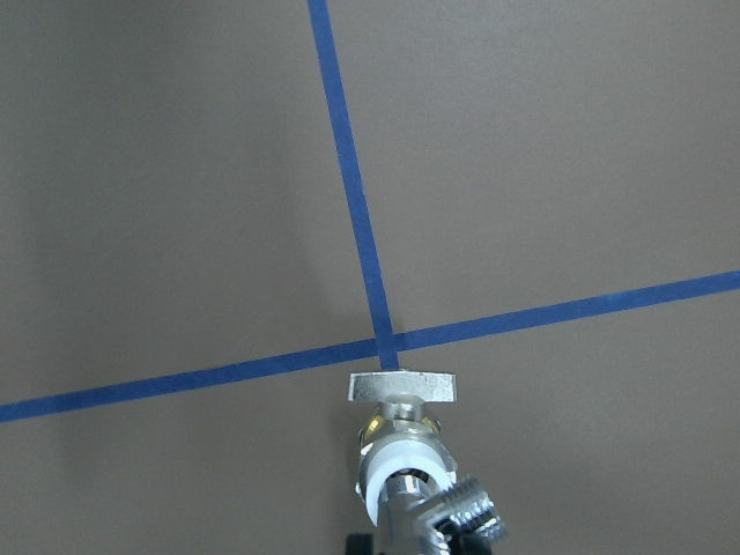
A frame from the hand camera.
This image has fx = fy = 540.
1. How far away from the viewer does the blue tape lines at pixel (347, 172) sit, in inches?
11.8 inches
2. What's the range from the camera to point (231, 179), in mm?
300 millimetres
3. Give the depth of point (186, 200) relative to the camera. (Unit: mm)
301 millimetres
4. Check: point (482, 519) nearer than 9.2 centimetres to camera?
No
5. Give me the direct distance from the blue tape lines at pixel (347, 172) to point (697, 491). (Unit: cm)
26.3 centimetres
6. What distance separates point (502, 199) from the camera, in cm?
29.7 centimetres
